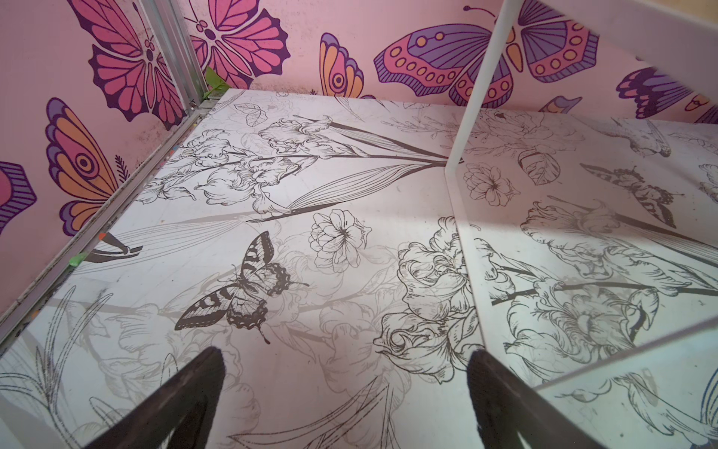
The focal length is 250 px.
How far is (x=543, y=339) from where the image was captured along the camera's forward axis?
174 millimetres

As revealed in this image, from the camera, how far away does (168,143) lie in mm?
327

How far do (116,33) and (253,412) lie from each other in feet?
1.354

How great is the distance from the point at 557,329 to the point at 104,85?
19.44 inches

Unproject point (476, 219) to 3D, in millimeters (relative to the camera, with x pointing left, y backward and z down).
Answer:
(-125, -242, 0)

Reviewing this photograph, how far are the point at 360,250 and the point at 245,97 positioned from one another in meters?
0.303

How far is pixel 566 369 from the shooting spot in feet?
0.535

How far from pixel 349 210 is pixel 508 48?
334 mm

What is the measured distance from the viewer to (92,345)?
16.3cm

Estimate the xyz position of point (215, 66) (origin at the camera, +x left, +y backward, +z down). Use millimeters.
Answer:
(210, -404, -231)

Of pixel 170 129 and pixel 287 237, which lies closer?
pixel 287 237

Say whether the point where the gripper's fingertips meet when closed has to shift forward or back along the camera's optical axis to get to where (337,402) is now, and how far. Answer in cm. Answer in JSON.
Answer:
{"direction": "forward", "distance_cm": 5.3}

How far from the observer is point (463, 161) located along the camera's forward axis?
29.9cm

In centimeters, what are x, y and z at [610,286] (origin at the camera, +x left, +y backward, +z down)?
(-21.1, -20.1, 5.0)

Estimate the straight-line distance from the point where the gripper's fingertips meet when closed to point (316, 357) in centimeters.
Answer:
7.8

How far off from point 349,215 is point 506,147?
230mm

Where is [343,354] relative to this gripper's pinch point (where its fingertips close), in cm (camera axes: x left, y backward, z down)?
(0.3, -7.0, 3.2)

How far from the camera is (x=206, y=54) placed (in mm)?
393

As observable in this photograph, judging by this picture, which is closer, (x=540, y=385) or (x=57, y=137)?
(x=540, y=385)

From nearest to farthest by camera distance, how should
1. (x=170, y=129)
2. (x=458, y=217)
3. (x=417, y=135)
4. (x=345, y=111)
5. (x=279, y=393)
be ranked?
(x=279, y=393)
(x=458, y=217)
(x=417, y=135)
(x=345, y=111)
(x=170, y=129)

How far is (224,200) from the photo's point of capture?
24.7 cm

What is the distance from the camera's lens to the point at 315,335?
17.2 cm

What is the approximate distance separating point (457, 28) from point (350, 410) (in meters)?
0.432

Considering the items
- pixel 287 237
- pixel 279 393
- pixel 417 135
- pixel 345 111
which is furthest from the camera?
pixel 345 111

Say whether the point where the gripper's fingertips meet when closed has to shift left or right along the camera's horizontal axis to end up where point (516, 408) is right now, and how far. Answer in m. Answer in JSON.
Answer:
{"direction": "right", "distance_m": 0.046}

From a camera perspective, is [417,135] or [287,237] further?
[417,135]

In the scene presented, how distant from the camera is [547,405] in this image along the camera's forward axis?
0.213 feet
